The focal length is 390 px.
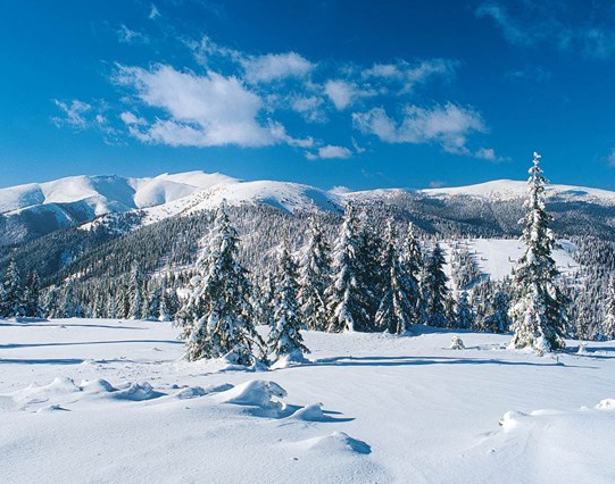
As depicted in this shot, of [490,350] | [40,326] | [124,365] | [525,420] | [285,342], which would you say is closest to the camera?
[525,420]

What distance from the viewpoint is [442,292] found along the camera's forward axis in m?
49.1

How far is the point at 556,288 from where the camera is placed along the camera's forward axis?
26277 millimetres

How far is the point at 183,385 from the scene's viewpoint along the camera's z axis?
925cm

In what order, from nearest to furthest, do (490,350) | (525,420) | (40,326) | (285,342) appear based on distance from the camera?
(525,420) → (285,342) → (490,350) → (40,326)

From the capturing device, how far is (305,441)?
4862 millimetres

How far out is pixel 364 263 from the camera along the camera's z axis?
37757 mm

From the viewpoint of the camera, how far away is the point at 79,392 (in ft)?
22.7

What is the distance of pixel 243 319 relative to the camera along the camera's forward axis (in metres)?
17.1

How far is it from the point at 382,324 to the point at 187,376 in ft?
87.8

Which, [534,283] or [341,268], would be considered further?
[341,268]

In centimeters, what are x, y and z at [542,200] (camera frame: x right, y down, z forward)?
(1518, -266, 2537)

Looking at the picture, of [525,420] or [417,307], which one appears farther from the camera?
[417,307]

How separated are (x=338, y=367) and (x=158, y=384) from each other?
258 inches

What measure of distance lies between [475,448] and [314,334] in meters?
24.4

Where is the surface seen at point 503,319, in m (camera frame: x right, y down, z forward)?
(27.65, 11.07, 55.49)

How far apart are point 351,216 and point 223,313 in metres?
20.9

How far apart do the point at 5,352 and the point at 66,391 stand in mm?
13809

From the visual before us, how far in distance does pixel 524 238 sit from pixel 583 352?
7.80m

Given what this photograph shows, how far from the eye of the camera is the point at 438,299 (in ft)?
160

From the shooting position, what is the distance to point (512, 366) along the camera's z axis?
48.0 ft

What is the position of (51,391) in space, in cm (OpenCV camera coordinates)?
(-461, 270, 694)

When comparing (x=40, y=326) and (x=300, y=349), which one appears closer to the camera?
(x=300, y=349)
